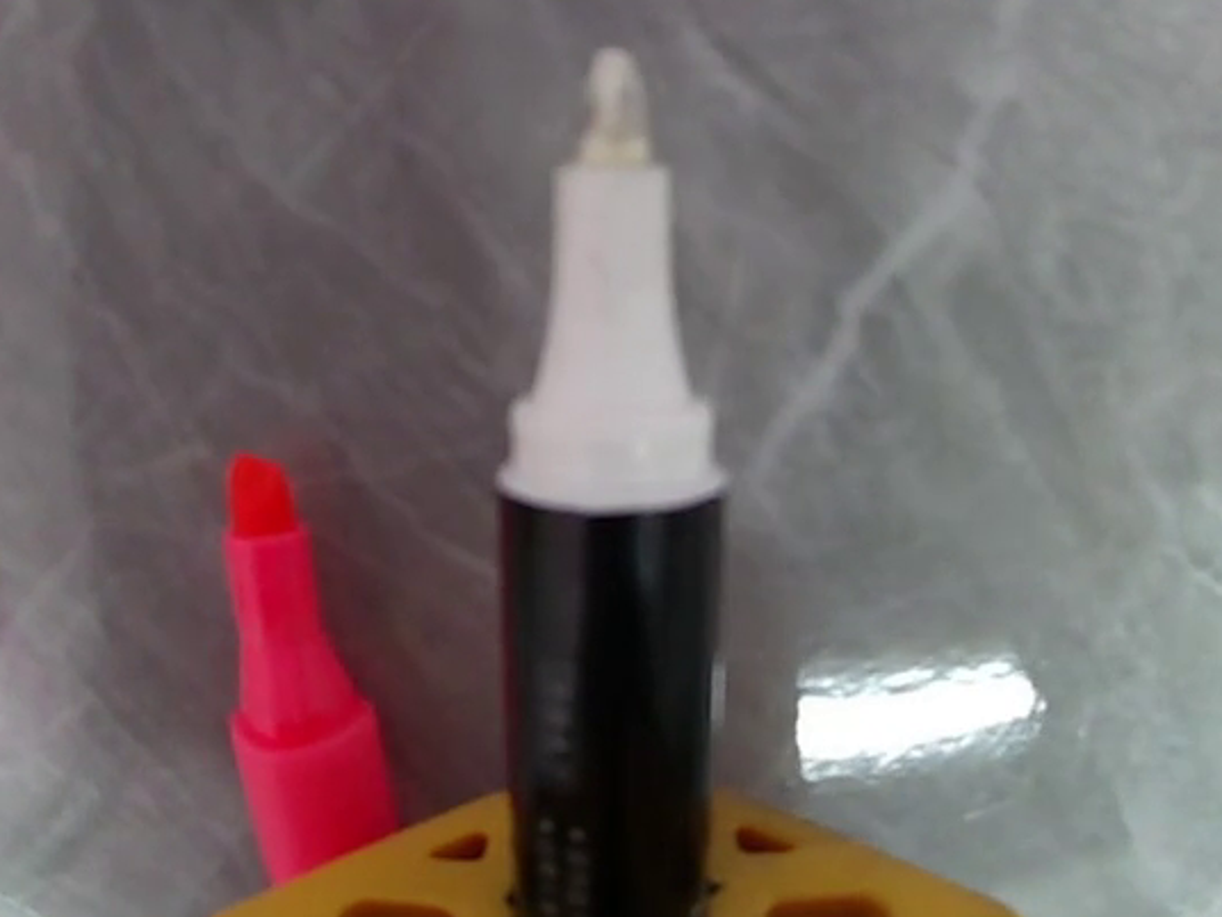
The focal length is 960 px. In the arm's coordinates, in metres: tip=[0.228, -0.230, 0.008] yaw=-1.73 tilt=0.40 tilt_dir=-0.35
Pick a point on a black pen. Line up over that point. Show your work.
Black pen: pixel (612, 664)
Where the gripper would land: (637, 797)
Gap right in the image ≈ -0.006 m
Gap up in the image ≈ 0.032 m
Image right, in the arm's axes = (cos(yaw), sin(yaw)) = (cos(-1.73), sin(-1.73)) = (-0.159, -0.987)
Image up, in the arm's axes = (-sin(yaw), cos(yaw)) = (0.987, -0.159)
Move = gap right × image right + gap up × image up = -0.006 × (-0.159, -0.987) + 0.032 × (0.987, -0.159) = (0.033, 0.001) m
Target = tip + move = (0.228, -0.230) + (0.033, 0.001) = (0.261, -0.229) m
Distance to move = √(0.033² + 0.001²) = 0.033 m
Lined up before the move (within 0.02 m)? 0.033 ≥ 0.02, so no
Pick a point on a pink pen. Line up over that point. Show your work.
Pink pen: pixel (295, 710)
Where the gripper would land: (637, 797)
Gap right in the image ≈ -0.034 m
Gap up in the image ≈ 0.016 m
Image right, in the arm's axes = (cos(yaw), sin(yaw)) = (cos(-1.73), sin(-1.73)) = (-0.159, -0.987)
Image up, in the arm's axes = (-sin(yaw), cos(yaw)) = (0.987, -0.159)
Move = gap right × image right + gap up × image up = -0.034 × (-0.159, -0.987) + 0.016 × (0.987, -0.159) = (0.021, 0.031) m
Target = tip + move = (0.228, -0.230) + (0.021, 0.031) = (0.249, -0.199) m
Distance to move = √(0.021² + 0.031²) = 0.037 m
Lined up before the move (within 0.02 m)? 0.037 ≥ 0.02, so no
